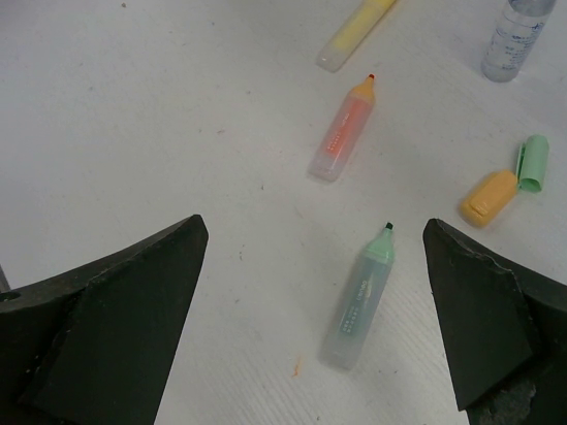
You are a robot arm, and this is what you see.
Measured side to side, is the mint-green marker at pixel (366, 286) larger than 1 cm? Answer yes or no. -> yes
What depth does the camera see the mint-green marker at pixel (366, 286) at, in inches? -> 10.9 in
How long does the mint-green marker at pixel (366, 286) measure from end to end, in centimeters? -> 10.4 cm
